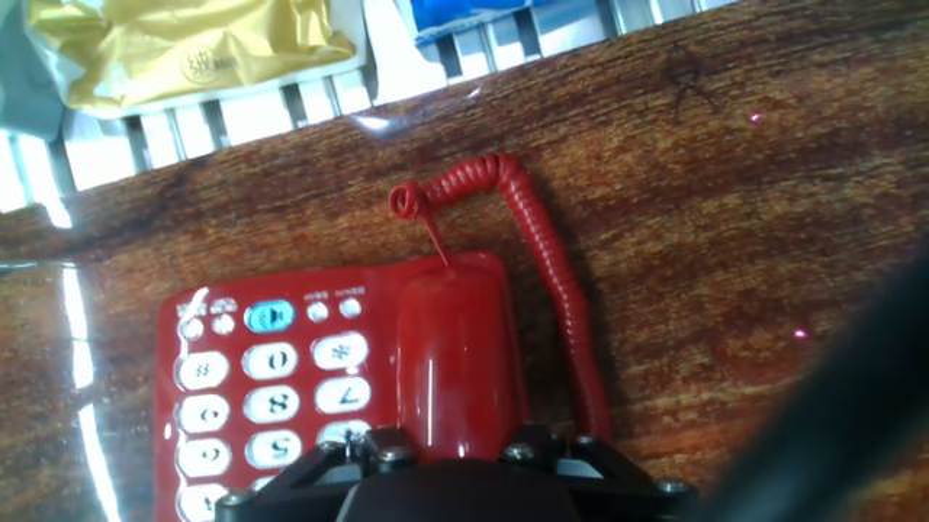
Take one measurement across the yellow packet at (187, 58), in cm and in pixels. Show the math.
True span: about 13.2 cm
Edges: (44, 58), (350, 58)
Span in pixels = 350 - 44 = 306 px
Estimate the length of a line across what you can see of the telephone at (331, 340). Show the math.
True span: about 19.3 cm
Edges: (157, 376), (579, 291)
Span in pixels = sqrt((579 - 157)^2 + (376 - 291)^2) = 430 px
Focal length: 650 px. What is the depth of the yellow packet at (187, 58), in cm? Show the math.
Depth = focal length * true span / span in pixels = 650 * 13.2 / 306 = 28.0 cm
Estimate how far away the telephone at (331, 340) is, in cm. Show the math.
Depth = focal length * true span / span in pixels = 650 * 19.3 / 430 = 29.2 cm
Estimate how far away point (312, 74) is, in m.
0.311
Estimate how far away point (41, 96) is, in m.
0.306
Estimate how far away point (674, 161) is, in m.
0.315
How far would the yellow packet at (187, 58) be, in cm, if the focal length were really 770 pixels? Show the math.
Depth = focal length * true span / span in pixels = 770 * 13.2 / 306 = 33.2 cm
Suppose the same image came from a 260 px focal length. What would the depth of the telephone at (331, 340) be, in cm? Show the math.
Depth = focal length * true span / span in pixels = 260 * 19.3 / 430 = 11.7 cm
